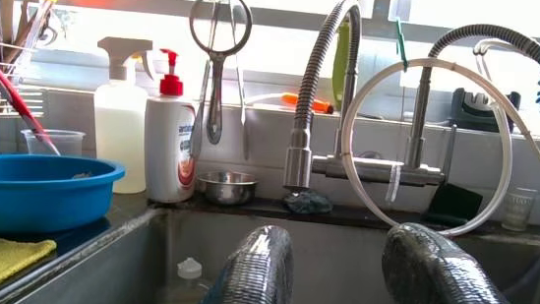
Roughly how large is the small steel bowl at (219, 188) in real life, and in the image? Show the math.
Actual size: about 8.4 cm
Edges: (197, 188), (255, 188)
Apparent size = 255 - 197 = 58 px
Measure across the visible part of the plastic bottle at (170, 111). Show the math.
Actual size: about 19.4 cm
Edges: (169, 202), (171, 50)
Apparent size = sqrt((171 - 169)^2 + (202 - 50)^2) = 152 px
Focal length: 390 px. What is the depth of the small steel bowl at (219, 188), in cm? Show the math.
Distance = focal length * actual size / apparent size = 390 * 8.4 / 58 = 56.5 cm
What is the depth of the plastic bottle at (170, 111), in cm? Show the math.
Distance = focal length * actual size / apparent size = 390 * 19.4 / 152 = 49.8 cm
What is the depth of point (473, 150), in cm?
55.2
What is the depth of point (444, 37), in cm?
47.6
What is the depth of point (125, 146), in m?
0.525
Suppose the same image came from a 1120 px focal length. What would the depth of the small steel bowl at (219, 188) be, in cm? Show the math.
Distance = focal length * actual size / apparent size = 1120 * 8.4 / 58 = 162.2 cm
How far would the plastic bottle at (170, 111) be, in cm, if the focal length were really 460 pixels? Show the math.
Distance = focal length * actual size / apparent size = 460 * 19.4 / 152 = 58.7 cm
